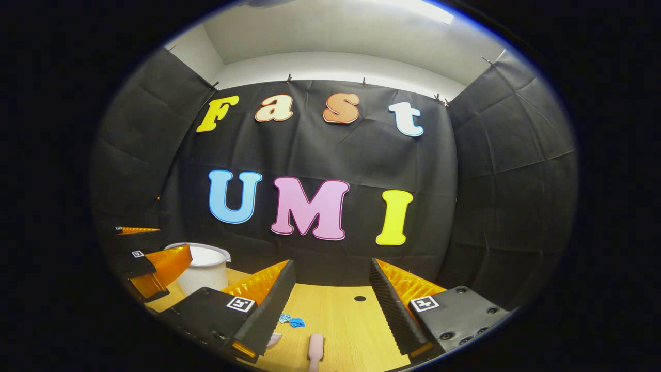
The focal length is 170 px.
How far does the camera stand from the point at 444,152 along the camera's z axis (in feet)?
2.276

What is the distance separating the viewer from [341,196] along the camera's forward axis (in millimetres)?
671

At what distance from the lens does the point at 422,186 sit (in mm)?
686

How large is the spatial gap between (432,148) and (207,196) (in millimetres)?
1153

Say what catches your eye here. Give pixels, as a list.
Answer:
- desktop (344, 320)
- small pale broom (315, 346)
- blue trash (293, 321)
- dustpan (273, 339)
- white bin (204, 268)

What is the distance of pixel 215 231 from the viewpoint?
0.643 m

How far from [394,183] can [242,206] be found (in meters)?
0.678

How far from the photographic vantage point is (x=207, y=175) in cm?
65.7

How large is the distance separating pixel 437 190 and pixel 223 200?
1.016 metres

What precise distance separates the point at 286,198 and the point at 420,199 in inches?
23.47

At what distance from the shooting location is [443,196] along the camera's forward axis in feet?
2.228

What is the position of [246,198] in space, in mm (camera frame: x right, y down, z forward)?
(-375, 40, 658)

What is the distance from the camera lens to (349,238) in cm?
66.5

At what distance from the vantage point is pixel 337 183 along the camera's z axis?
2.210 feet

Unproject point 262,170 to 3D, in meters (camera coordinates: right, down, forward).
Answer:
(-0.301, -0.098, 0.675)
